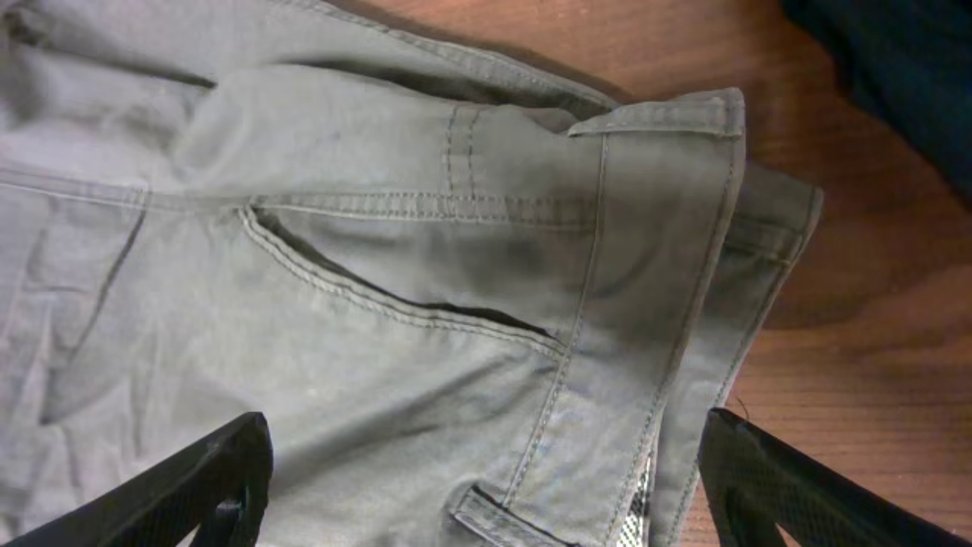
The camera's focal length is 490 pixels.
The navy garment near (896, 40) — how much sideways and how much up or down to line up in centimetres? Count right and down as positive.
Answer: [13.5, -7.3]
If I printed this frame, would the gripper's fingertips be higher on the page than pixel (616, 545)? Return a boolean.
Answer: true
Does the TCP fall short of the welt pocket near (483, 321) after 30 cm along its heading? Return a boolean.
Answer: false
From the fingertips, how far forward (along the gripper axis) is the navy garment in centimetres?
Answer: 10.5
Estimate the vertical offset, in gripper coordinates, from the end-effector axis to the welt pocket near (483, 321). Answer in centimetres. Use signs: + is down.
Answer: 4.2
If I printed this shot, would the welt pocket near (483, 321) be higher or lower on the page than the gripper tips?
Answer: higher
